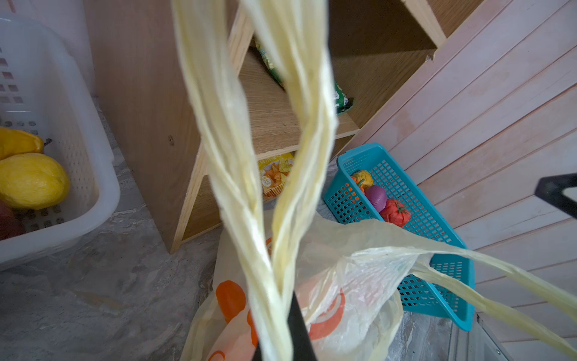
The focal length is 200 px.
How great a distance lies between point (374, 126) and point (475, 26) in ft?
0.90

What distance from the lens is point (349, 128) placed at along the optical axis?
1.142 ft

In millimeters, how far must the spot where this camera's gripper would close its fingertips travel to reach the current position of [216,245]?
236

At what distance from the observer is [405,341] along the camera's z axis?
38.7 cm

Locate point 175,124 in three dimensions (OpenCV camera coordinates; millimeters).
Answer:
(-80, -43, 150)

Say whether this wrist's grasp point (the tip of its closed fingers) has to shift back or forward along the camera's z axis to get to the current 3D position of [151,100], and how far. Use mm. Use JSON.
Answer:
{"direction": "forward", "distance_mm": 77}

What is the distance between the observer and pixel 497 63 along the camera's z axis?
0.43m

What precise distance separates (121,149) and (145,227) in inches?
4.64

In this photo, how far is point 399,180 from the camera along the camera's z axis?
55.6 cm

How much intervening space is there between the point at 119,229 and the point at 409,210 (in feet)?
2.06

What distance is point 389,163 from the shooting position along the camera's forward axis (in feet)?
1.85

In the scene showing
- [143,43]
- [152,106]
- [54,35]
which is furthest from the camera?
[54,35]

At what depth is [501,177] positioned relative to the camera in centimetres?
46.7

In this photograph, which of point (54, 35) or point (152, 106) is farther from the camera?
point (54, 35)

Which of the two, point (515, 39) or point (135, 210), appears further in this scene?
point (515, 39)

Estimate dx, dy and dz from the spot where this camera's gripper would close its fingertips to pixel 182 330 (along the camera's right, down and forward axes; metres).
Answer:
(-0.116, 0.106, 0.141)

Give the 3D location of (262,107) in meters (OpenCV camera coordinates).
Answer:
(-0.025, -0.089, 0.244)

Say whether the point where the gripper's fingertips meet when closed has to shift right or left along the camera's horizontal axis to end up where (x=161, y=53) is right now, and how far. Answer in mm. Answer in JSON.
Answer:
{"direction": "left", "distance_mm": 80}

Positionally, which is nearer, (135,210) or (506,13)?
(135,210)

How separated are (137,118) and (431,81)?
0.63 metres

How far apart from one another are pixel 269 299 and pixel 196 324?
0.721 ft

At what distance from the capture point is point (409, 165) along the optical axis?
58.6cm

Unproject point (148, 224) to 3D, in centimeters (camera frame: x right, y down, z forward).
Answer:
(-18.3, 4.9, 27.6)

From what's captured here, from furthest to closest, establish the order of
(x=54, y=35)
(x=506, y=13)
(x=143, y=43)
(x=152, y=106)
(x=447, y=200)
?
(x=447, y=200) → (x=506, y=13) → (x=54, y=35) → (x=152, y=106) → (x=143, y=43)

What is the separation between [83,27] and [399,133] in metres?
0.69

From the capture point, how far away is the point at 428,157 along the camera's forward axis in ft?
1.81

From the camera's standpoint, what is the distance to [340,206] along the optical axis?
17.66 inches
